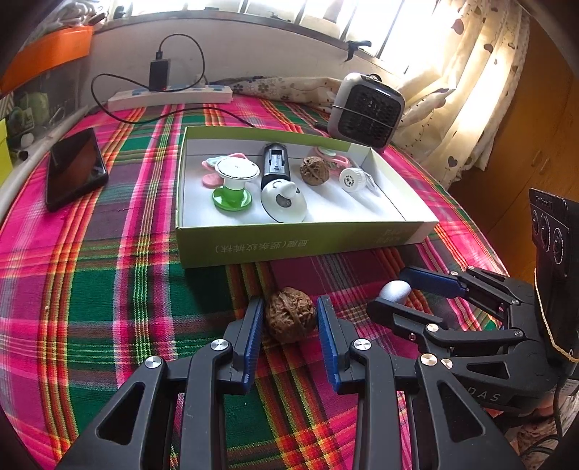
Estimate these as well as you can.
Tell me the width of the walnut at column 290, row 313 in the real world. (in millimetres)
27 millimetres

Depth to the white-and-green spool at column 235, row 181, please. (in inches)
5.8 inches

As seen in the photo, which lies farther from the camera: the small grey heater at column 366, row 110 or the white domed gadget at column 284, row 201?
the small grey heater

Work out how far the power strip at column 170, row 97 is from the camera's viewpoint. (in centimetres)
30.2 centimetres

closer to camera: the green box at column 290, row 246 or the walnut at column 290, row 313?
the walnut

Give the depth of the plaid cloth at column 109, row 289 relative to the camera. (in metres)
0.103 metres

